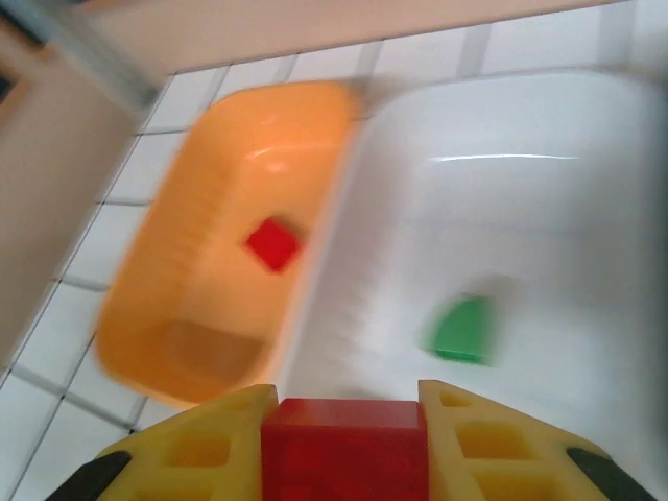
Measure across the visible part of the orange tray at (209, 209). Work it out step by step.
Actual size ≈ 24.0 cm
Edge pixels: (160, 399), (281, 83)
Size in pixels = sqrt((281 - 160)^2 + (399 - 83)^2) = 338 px
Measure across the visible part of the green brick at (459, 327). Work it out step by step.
Actual size ≈ 2.7 cm
Edge pixels: (436, 325), (489, 330)
Size in pixels = sqrt((489 - 436)^2 + (330 - 325)^2) = 53 px
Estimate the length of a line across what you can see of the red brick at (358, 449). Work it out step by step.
Actual size ≈ 2.5 cm
Edge pixels: (262, 449), (427, 449)
Size in pixels = 427 - 262 = 165 px
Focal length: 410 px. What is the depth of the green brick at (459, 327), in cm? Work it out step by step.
Distance = focal length * actual size / size in pixels = 410 * 2.7 / 53 = 20.9 cm
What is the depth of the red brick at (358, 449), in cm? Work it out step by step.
Distance = focal length * actual size / size in pixels = 410 * 2.5 / 165 = 6.2 cm
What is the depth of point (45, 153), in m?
0.50
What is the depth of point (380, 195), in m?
0.28
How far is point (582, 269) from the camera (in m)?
0.23
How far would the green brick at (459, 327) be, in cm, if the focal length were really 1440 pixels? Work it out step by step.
Distance = focal length * actual size / size in pixels = 1440 * 2.7 / 53 = 73.4 cm
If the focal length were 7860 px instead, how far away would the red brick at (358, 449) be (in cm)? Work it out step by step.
Distance = focal length * actual size / size in pixels = 7860 * 2.5 / 165 = 119.1 cm
